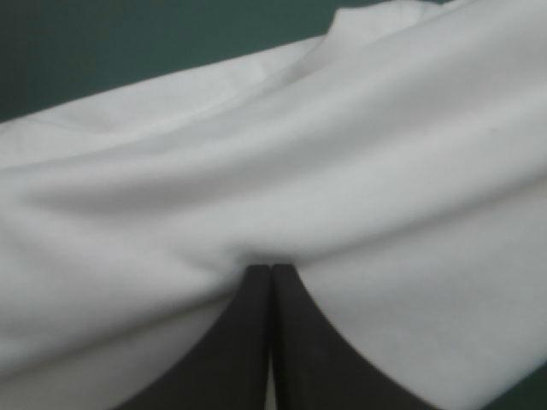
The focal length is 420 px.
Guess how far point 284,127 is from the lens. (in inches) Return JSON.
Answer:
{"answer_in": 5.2}
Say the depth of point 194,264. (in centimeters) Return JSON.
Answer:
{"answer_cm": 12.3}
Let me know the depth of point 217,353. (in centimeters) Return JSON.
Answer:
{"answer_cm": 7.5}
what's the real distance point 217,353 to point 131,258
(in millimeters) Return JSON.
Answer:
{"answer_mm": 56}
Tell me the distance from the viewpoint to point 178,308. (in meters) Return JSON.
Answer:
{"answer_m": 0.123}
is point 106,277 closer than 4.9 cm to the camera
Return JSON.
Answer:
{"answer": false}
